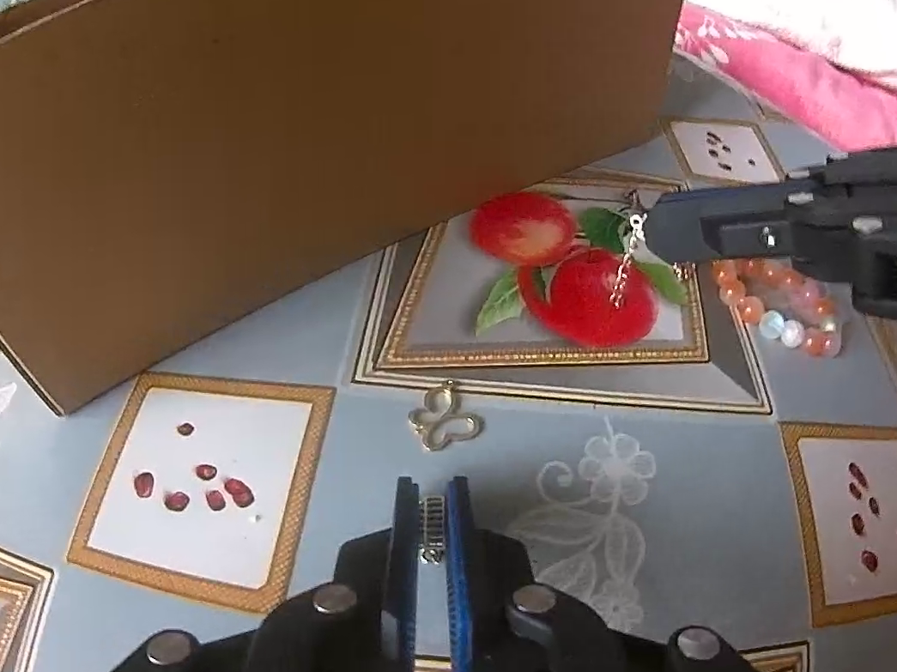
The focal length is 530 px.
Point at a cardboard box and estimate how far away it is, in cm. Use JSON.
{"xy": [153, 148], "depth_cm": 10.4}
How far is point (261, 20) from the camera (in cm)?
9.6
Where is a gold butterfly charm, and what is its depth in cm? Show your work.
Pixel: (439, 411)
Edge pixels: (427, 391), (458, 441)
Span in the image = √((458 - 427)² + (441 - 391)²) = 59 px
Real span ≈ 1.6 cm
Distance = focal length × real span / span in the image = 530 × 1.6 / 59 = 14.4 cm
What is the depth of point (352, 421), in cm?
13.9
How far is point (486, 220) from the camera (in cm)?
19.0
